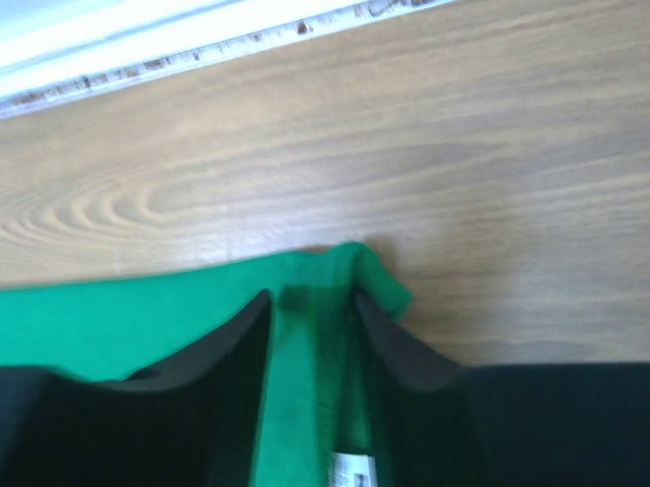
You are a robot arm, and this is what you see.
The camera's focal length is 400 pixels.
Report the depth value at the point at (307, 282).
16.2 centimetres

Which is at a greater distance from the camera, the point at (518, 221) or the point at (198, 66)?
the point at (198, 66)

What is the direct line distance between the point at (123, 373) and the white label at (349, 469)?
12.5 centimetres

Which is closer to where the photo was taken from, the white label at (349, 469) or the point at (502, 464)?
the point at (502, 464)

The point at (492, 74) closer than 6.3 centimetres to the lens? Answer yes or no.
no

What's the depth of the point at (123, 373) in this frame?
20.5 centimetres

What's the range from the camera to the point at (476, 162)?
14.6 centimetres

